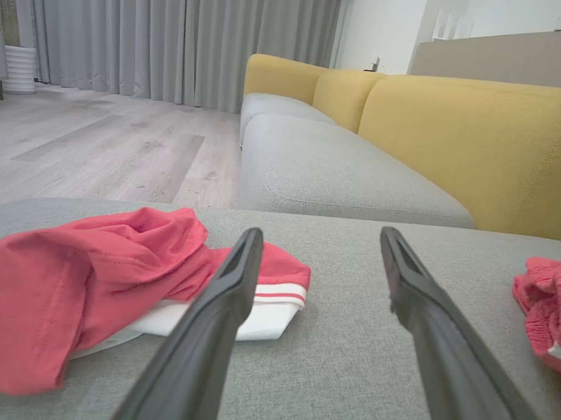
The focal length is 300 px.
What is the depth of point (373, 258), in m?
0.354
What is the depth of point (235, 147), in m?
2.103
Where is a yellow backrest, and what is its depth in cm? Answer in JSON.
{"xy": [521, 147], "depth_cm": 71.6}
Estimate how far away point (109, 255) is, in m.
0.176
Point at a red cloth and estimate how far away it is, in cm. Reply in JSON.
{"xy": [61, 284], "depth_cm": 16.9}
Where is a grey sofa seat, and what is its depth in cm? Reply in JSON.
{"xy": [316, 171], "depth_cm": 71.9}
